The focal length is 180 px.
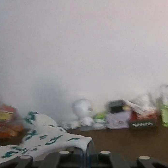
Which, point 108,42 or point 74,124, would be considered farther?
point 74,124

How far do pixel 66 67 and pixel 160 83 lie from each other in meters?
0.406

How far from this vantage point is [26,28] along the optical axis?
2.682 feet

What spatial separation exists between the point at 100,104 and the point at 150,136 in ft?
0.977

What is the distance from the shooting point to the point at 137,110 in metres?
0.652

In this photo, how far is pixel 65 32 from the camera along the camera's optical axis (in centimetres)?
74.6

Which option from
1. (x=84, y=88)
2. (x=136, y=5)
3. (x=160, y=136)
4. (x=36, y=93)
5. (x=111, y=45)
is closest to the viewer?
(x=160, y=136)

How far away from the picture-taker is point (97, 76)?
2.470 feet

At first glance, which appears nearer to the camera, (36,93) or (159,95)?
(159,95)

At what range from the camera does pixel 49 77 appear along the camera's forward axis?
850 millimetres

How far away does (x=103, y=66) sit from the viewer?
727mm

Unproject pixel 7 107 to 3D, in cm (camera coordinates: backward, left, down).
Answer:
(-96.7, 44.8, 13.1)

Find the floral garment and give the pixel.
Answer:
[42, 142]

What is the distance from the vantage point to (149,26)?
600 millimetres

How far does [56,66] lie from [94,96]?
220 millimetres

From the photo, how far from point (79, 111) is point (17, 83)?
405 mm

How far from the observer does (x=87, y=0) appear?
66.3 cm

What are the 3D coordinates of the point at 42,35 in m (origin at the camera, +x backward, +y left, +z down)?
(-0.795, 0.189, -0.226)

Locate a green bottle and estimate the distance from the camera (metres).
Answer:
[166, 116], 0.577 metres
